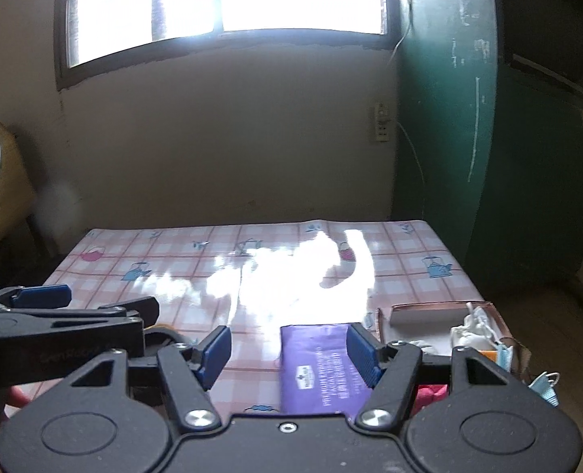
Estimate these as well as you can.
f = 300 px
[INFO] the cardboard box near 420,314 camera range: 38.9 cm
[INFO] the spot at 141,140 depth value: 105.3 cm
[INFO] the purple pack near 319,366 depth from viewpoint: 27.0 cm
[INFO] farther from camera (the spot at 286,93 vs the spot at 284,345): the spot at 286,93
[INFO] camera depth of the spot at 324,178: 122.8 cm
